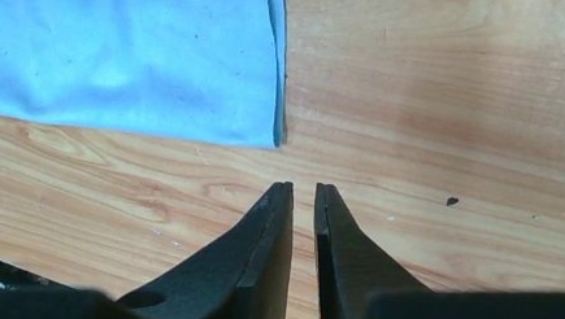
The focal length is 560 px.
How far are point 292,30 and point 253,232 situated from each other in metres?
0.110

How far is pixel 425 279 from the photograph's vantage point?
21.3 centimetres

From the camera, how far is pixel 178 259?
25.3 cm

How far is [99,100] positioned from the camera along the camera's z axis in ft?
0.773

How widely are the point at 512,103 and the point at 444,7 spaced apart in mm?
39

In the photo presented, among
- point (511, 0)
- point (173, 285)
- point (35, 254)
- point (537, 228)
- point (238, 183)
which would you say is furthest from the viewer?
point (35, 254)

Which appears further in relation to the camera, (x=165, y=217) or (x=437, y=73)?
(x=165, y=217)

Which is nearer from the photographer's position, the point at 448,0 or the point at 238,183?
the point at 448,0

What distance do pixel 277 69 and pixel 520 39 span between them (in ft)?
0.279

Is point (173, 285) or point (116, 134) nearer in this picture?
point (173, 285)

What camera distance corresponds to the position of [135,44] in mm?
223

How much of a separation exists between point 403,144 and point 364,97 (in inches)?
0.86

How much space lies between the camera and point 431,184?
7.87 inches

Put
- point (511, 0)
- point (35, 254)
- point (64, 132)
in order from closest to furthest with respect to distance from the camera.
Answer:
point (511, 0), point (64, 132), point (35, 254)

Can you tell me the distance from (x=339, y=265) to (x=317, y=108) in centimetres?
12.2

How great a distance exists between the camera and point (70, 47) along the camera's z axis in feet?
0.769

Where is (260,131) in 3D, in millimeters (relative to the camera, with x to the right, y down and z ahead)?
(-8, -11, 213)

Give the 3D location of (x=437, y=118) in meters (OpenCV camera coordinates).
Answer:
(0.054, -0.014, 0.191)

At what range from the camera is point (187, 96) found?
22.1cm

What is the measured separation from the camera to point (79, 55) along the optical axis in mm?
234

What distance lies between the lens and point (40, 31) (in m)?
0.237

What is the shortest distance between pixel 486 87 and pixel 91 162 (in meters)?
0.169

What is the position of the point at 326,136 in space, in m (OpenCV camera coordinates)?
(0.017, -0.009, 0.208)
